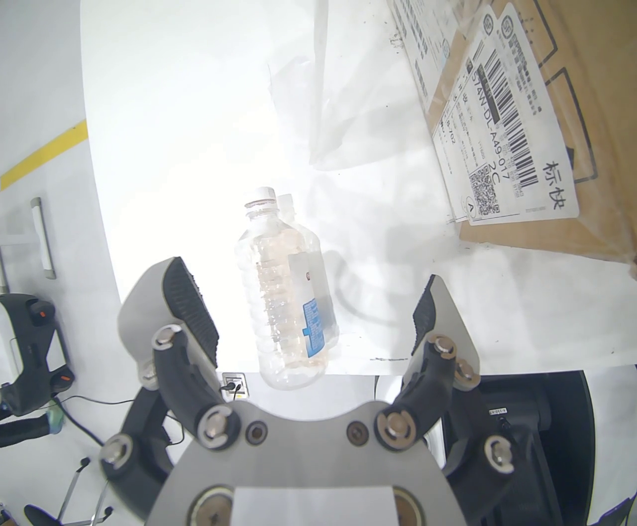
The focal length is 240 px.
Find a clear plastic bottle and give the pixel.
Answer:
[283,294]

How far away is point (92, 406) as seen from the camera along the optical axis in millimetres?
1338

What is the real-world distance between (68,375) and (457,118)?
211.8cm

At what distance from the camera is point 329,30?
193 mm

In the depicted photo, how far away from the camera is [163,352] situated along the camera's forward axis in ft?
0.24

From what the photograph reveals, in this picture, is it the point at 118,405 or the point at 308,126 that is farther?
the point at 118,405

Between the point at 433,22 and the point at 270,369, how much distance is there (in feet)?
0.79

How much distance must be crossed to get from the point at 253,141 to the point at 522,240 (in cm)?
22.1

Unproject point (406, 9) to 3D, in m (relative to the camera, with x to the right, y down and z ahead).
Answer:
(0.062, -0.165, 0.140)

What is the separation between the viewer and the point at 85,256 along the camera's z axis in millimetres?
1178

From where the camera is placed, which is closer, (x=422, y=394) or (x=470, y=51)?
(x=422, y=394)

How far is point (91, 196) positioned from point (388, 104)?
1469 millimetres

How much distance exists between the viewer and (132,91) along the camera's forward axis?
0.823 feet

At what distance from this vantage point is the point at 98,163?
11.00 inches

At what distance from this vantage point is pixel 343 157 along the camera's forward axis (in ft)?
0.68

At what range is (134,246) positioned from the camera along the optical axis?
0.932 ft

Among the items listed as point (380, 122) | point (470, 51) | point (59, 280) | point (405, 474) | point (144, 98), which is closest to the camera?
point (405, 474)

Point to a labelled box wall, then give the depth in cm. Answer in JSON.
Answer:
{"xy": [502, 114], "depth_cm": 8.5}

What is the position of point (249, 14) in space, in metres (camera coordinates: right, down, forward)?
(-0.057, -0.235, 0.206)
